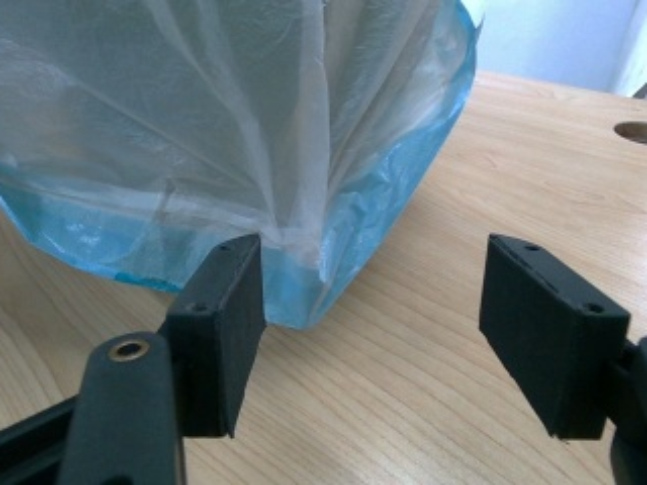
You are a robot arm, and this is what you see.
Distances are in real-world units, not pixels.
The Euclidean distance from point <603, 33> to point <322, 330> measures 173.9 centimetres.
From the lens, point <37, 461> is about 6.2 centimetres away.
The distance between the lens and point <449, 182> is 30.6 centimetres.
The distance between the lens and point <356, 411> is 17.1 centimetres.
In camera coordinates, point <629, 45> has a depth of 149.8 centimetres.
